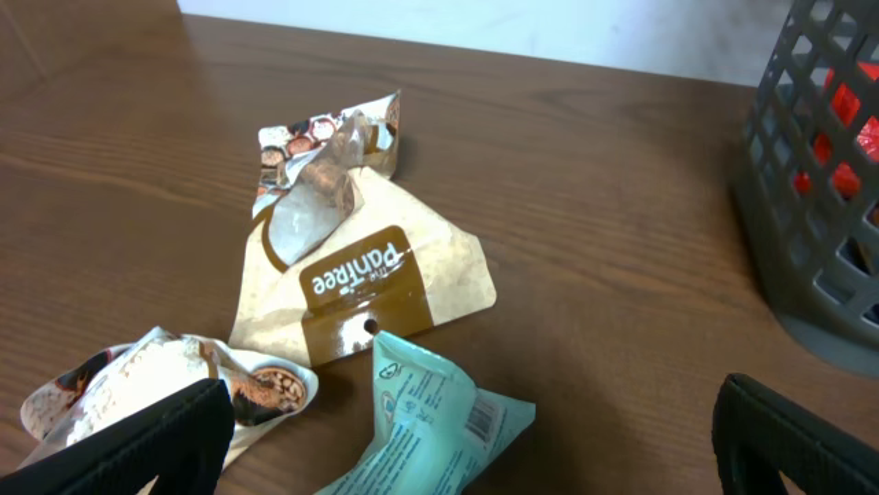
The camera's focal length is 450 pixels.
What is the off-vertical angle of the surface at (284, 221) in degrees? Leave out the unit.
88

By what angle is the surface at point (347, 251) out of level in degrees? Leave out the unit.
33

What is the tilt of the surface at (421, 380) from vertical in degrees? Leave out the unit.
54

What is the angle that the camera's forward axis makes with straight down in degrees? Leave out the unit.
44

